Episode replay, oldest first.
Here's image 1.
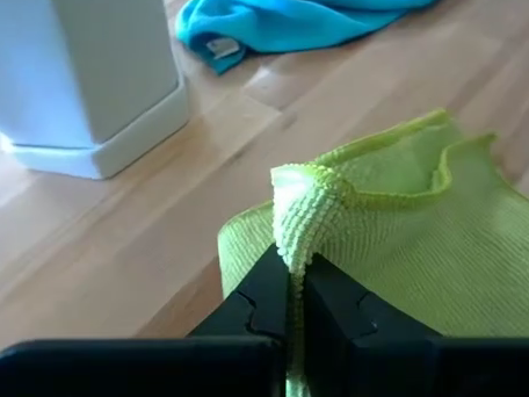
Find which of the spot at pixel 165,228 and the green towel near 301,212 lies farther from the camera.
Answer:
spot at pixel 165,228
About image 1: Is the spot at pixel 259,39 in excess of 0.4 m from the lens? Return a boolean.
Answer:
False
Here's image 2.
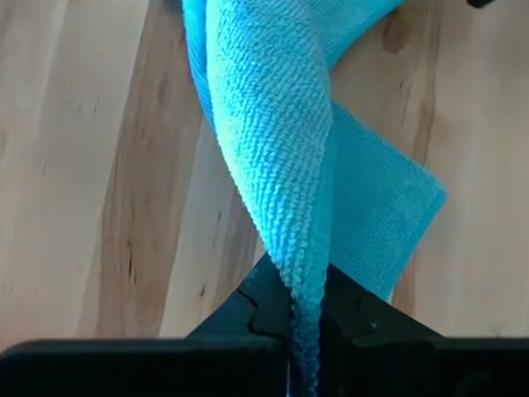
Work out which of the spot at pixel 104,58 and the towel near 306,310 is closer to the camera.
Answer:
towel near 306,310
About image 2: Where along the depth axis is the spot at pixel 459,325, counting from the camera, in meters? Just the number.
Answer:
0.242
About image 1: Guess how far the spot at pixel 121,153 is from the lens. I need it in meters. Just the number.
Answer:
0.225
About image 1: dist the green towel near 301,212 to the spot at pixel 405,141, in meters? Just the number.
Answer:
0.108
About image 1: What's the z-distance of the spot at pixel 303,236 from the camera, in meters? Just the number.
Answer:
0.094
